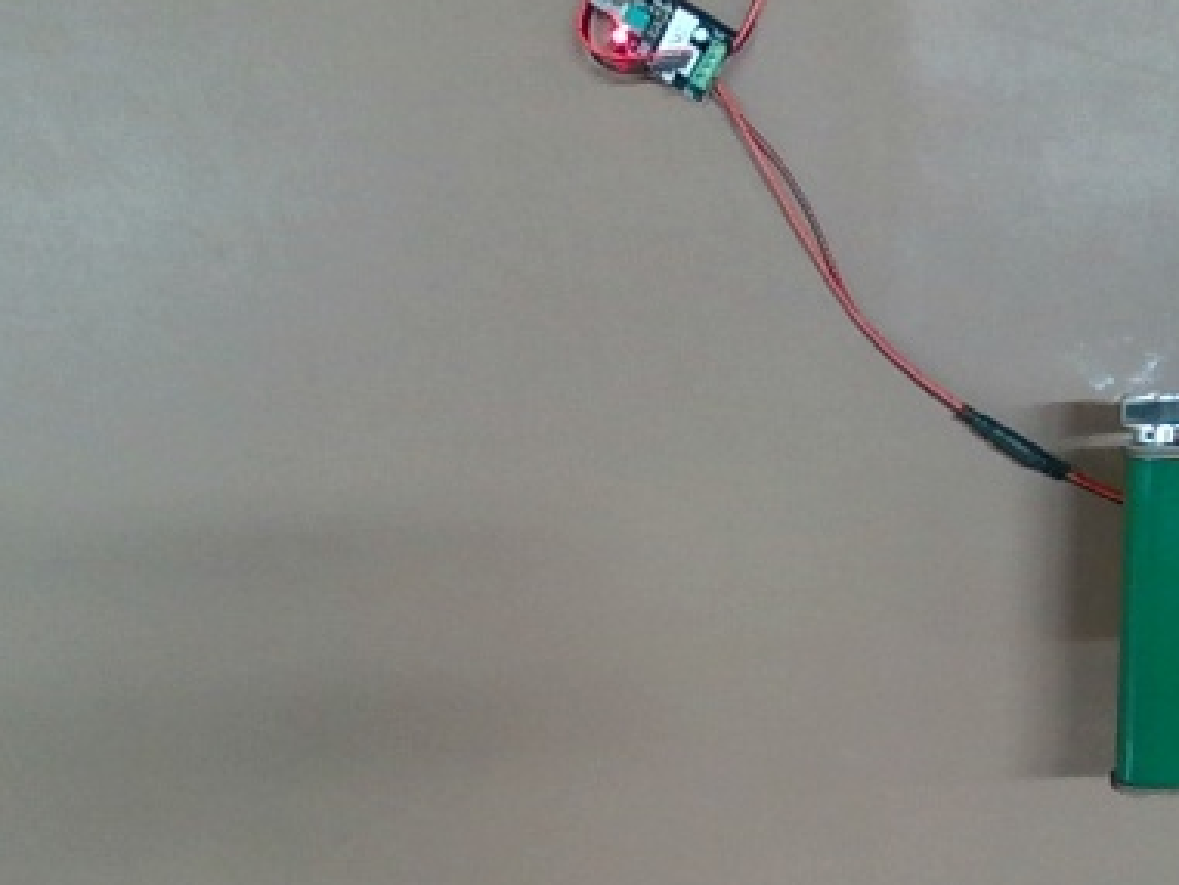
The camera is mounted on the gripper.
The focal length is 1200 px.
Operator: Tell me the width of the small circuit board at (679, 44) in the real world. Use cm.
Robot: Maybe 3.4 centimetres.
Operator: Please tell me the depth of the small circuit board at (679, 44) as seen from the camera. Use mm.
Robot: Roughly 536 millimetres from the viewpoint.
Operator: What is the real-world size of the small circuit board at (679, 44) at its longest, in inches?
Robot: That's around 2.2 inches.
